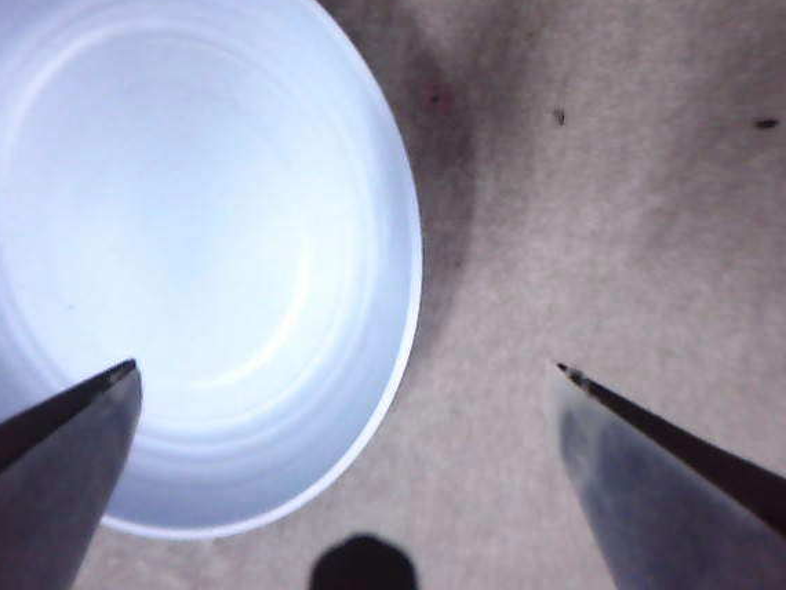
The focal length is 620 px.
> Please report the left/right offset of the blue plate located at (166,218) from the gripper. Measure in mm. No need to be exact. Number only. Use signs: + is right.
-69
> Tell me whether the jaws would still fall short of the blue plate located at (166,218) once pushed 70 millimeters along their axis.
yep
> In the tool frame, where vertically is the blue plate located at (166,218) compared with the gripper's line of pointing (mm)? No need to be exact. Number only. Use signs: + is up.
4
